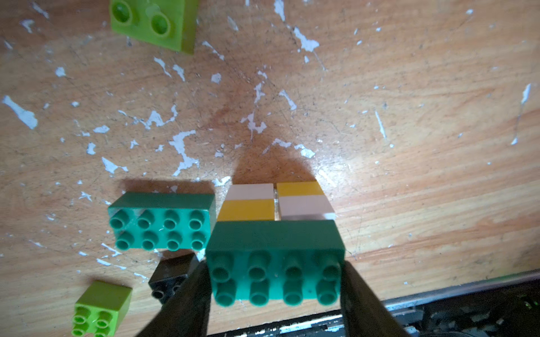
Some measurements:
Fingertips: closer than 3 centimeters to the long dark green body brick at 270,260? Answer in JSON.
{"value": true}
